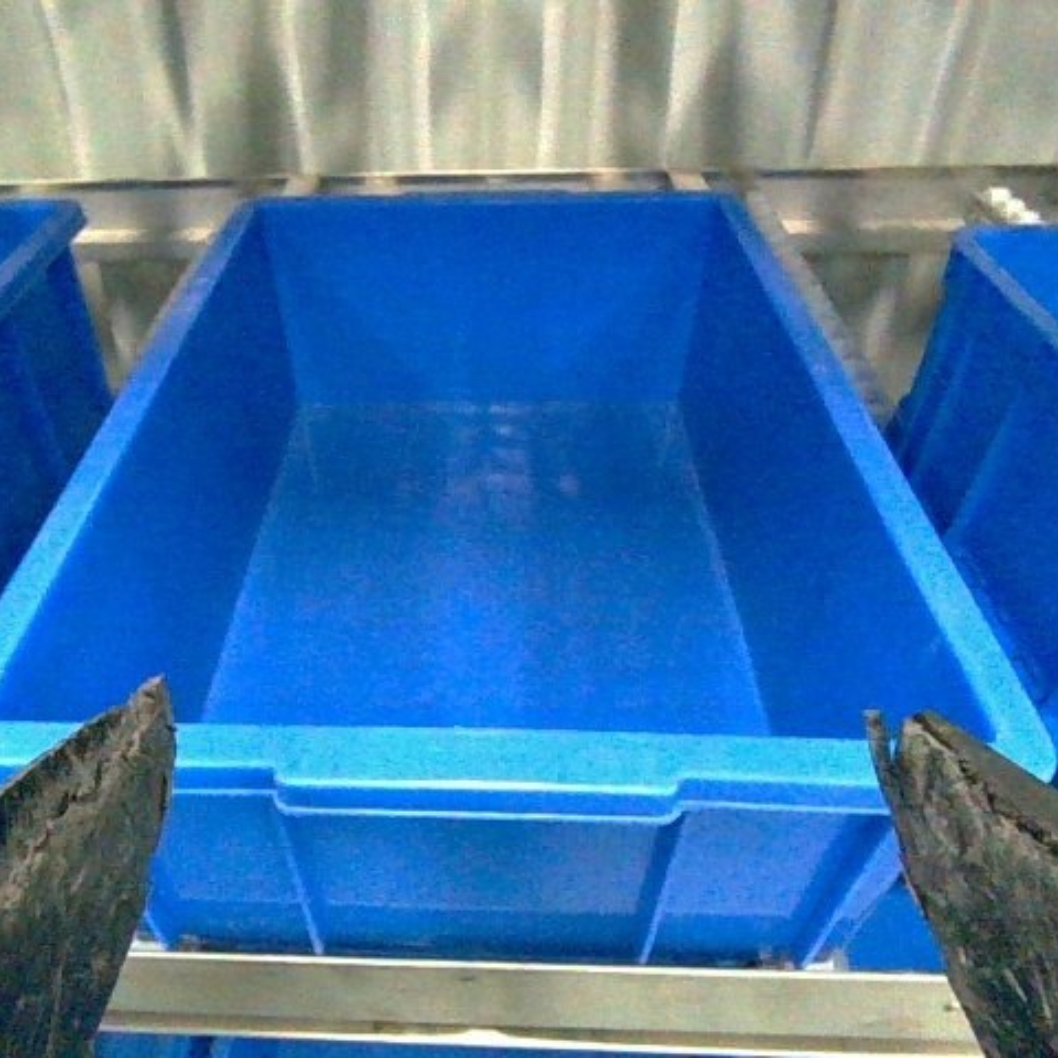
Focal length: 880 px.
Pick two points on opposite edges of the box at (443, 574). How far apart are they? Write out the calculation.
True size ~ 35.0 cm
Opposite edges: (21, 567), (962, 583)
Apparent size = sqrt((962 - 21)**2 + (583 - 567)**2) = 941 px
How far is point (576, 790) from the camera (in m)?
0.26
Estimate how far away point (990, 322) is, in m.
0.52
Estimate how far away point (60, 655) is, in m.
0.33
